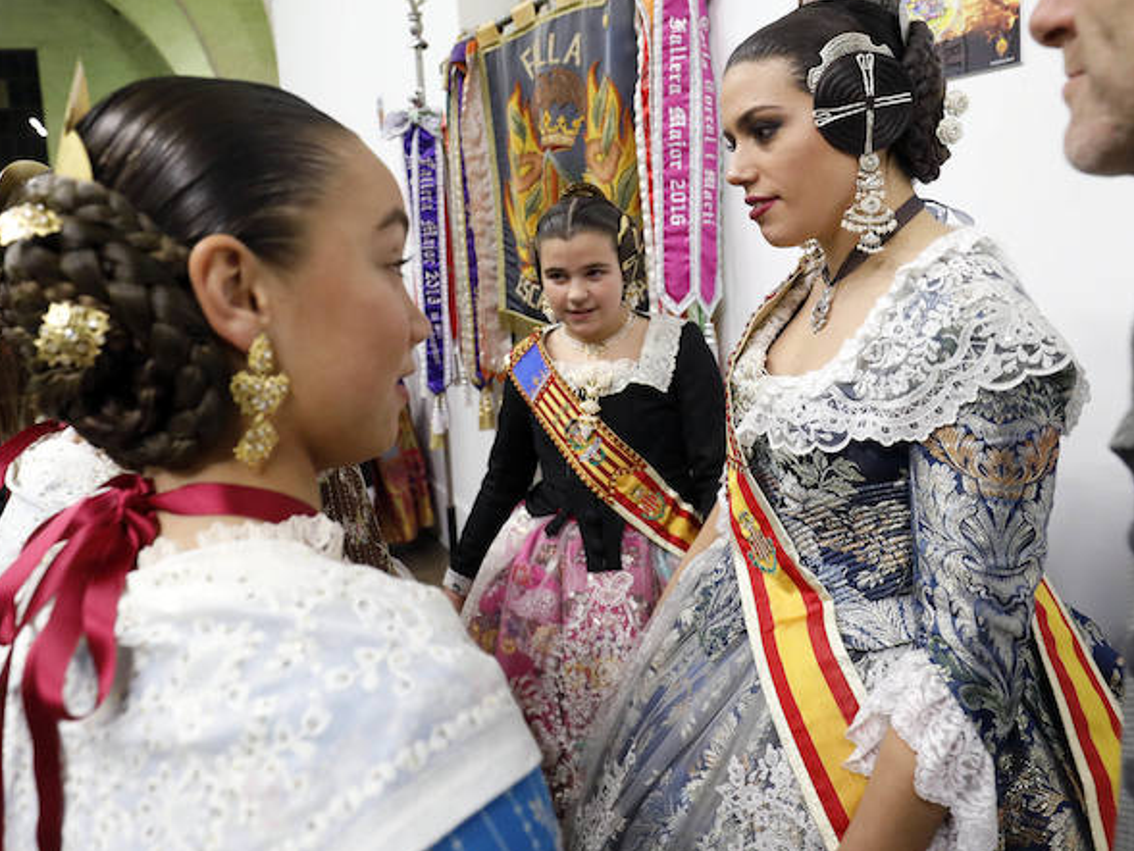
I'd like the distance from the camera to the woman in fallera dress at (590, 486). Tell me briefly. Depth: 154.8 centimeters.
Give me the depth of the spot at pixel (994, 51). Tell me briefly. 123.9 centimeters from the camera.
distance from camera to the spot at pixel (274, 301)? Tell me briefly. Depth: 70.9 centimeters.
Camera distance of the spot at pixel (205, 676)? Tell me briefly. Somewhere near 61.9 centimeters.
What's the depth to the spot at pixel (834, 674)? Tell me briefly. Maybe 98.3 centimeters.
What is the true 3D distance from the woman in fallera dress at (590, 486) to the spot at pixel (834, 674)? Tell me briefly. Close to 60.5 centimeters.
